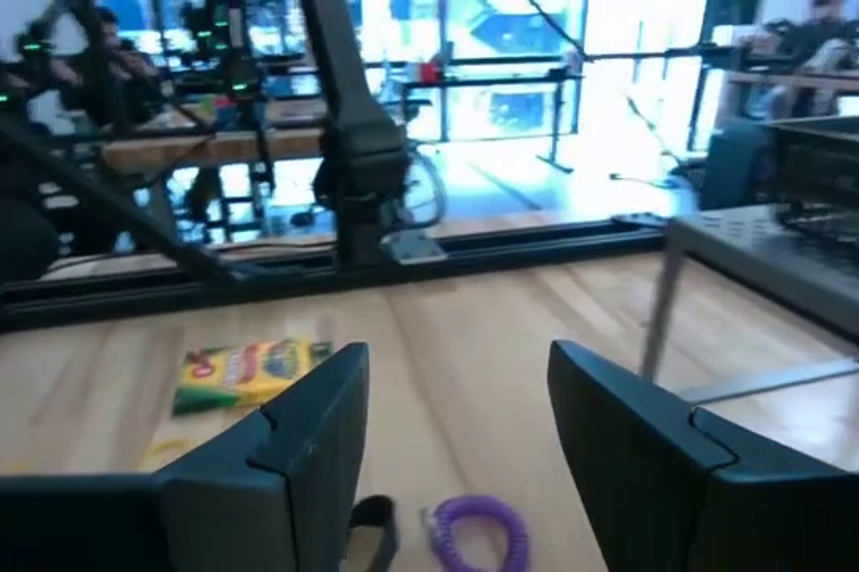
(1) Pushing it toward the image centre, which direction does the black basket located at column 848, row 188 go: left or right?
Solution: Left.
(2) To centre the black basket located at column 848, row 188 by trimming the frame, which side should I trim, left or right?
Solution: Left.
